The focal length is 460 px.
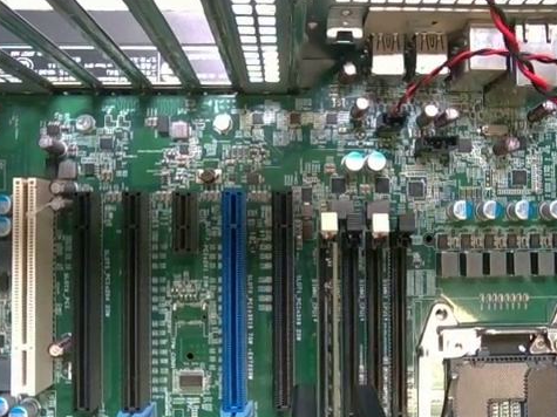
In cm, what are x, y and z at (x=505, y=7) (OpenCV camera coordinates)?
(8.3, -7.3, 16.5)

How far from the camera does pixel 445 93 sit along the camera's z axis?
0.200 metres

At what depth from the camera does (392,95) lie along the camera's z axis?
20.0 cm

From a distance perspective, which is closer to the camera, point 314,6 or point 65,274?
point 314,6

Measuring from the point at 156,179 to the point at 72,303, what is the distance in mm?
63

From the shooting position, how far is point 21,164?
202 millimetres

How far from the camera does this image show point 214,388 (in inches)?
7.65

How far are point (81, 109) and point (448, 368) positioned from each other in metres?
0.193

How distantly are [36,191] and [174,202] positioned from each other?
0.174ft

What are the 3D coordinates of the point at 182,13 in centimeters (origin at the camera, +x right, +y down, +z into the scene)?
(-4.3, -8.7, 21.0)

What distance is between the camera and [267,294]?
19.7 centimetres

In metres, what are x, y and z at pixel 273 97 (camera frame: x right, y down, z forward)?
(-0.002, -0.048, 0.203)

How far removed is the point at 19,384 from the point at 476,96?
223 mm

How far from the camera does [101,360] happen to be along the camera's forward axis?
0.640 ft

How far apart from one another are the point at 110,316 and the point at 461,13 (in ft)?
0.604

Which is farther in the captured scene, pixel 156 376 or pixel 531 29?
pixel 156 376

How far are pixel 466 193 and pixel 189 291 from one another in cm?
12.7

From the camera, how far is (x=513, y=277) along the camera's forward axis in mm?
194

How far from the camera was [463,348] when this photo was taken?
19.1cm

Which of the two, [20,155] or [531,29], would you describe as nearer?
[531,29]

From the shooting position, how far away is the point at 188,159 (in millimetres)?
202
